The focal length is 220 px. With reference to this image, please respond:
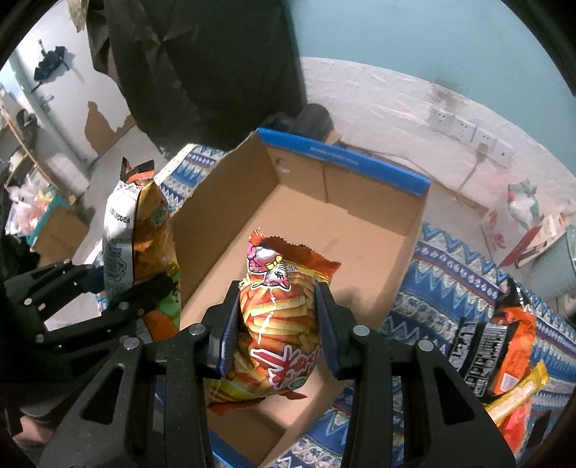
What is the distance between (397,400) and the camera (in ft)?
0.550

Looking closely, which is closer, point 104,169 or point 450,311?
point 450,311

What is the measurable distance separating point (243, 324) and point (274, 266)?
0.030 metres

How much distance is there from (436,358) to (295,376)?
6.3 cm

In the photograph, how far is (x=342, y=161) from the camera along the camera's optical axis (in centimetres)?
23.1

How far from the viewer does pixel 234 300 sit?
9.6 cm

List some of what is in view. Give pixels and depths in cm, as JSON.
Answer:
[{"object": "black hanging garment", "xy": [202, 65], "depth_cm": 42.7}]

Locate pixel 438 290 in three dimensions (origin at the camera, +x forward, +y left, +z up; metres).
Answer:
(0.218, -0.199, -0.071)

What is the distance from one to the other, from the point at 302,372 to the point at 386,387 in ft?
0.177

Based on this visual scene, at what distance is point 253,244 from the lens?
10.5 centimetres

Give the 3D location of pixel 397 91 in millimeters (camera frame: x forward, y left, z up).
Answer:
(550, -396, 469)

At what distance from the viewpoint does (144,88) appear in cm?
45.9

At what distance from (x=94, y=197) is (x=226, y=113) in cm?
143.1

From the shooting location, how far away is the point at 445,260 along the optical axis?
0.232 metres

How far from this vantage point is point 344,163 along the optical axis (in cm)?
23.0

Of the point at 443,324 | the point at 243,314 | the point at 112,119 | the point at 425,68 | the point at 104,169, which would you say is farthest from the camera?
the point at 112,119

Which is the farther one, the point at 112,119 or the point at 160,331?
the point at 112,119

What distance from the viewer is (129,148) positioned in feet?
4.981
